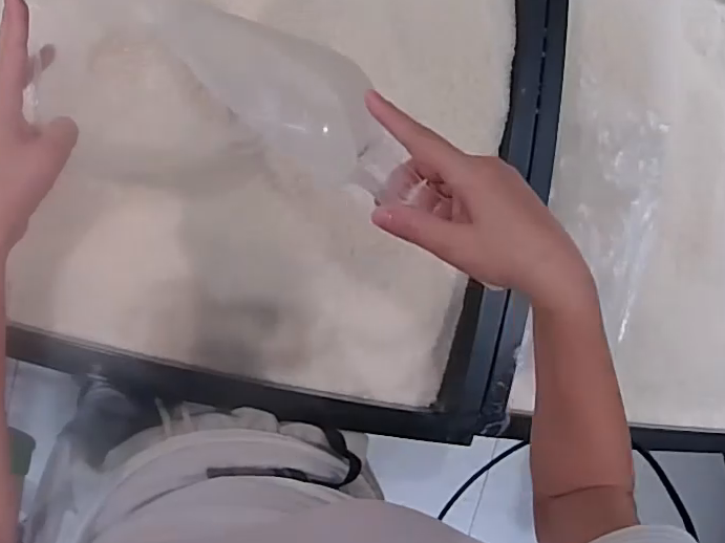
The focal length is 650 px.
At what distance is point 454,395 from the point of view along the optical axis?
70.8cm

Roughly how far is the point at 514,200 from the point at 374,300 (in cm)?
32.3

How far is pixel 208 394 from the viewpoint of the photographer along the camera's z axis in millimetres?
581

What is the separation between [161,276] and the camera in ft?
1.98

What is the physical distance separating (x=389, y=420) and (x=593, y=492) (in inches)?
10.86

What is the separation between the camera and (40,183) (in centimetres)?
35.0

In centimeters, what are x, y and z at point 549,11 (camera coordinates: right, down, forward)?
(23.8, -30.4, 71.6)

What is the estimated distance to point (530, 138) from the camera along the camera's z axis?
2.306 feet

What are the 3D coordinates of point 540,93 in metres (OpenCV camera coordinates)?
(0.210, -0.198, 0.709)

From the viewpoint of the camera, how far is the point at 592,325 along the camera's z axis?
0.40 m

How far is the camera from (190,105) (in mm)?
568

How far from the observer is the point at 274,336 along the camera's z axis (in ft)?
2.13

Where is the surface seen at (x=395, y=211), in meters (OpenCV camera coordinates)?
(0.020, -0.037, 0.406)

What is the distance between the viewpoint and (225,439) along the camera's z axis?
49.9 cm
